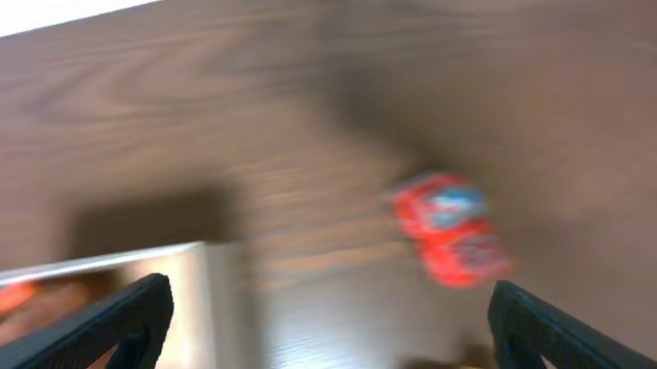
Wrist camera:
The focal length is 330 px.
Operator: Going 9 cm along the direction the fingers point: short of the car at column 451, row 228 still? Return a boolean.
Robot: True
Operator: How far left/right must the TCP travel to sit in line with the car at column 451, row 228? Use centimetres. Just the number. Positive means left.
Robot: -10.3
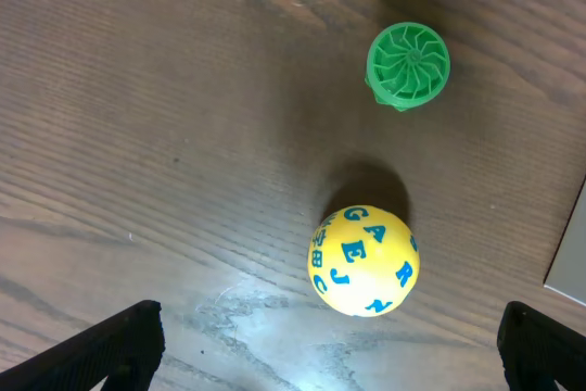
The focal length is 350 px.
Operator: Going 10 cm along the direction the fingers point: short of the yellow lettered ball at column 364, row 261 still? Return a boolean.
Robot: False
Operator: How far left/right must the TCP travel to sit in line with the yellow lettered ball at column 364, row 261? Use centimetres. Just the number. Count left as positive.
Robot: -2.0
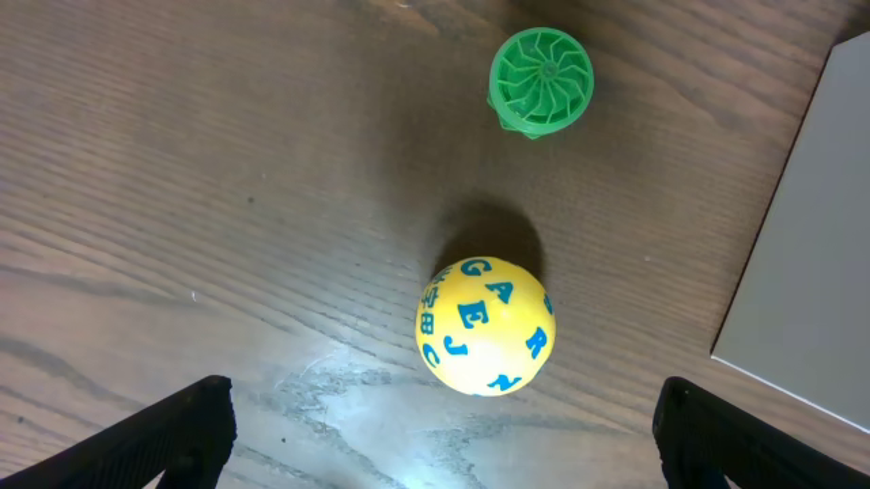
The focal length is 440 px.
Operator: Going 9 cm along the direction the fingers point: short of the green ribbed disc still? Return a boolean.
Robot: True
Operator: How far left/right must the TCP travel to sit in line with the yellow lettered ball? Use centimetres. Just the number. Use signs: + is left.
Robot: -2.0
